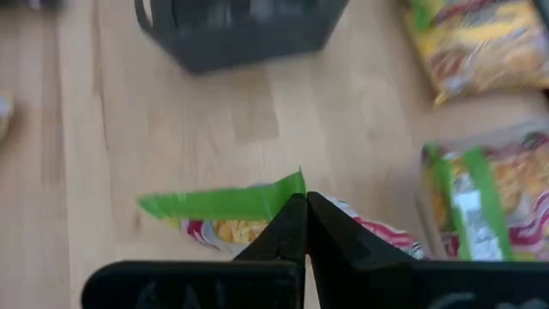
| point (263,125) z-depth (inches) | 12 |
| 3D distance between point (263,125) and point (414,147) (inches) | 6 |
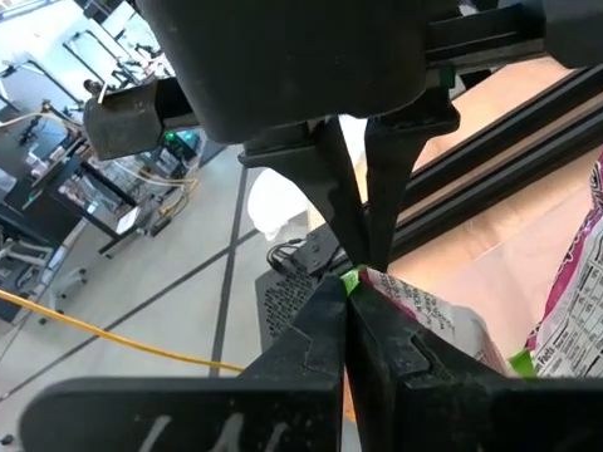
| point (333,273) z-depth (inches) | 14 |
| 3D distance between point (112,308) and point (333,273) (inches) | 129 |
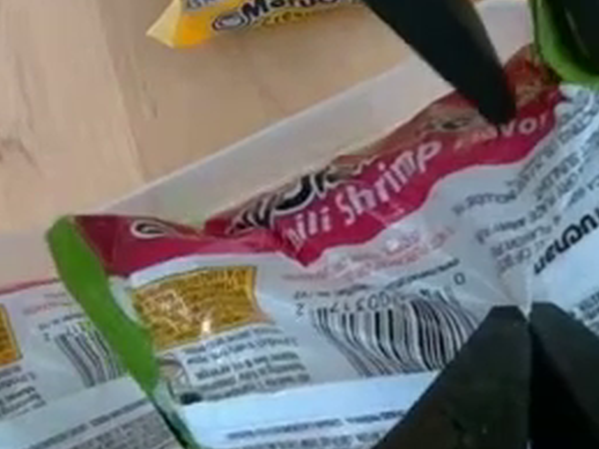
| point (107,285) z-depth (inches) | 6 |
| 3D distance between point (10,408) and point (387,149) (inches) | 4 |
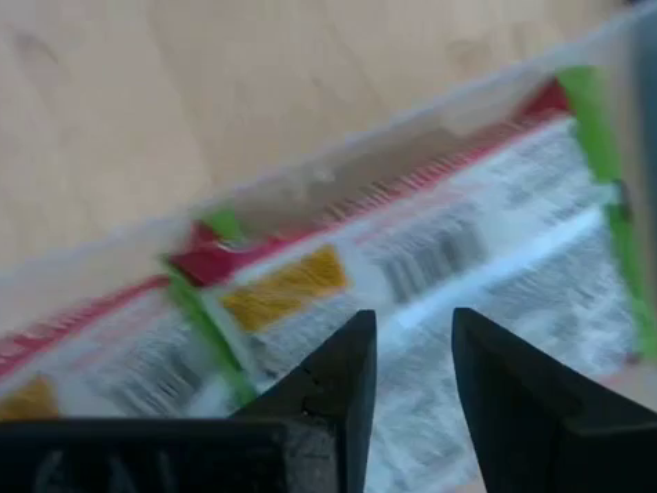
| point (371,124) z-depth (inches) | 6 |
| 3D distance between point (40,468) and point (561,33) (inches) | 7 |
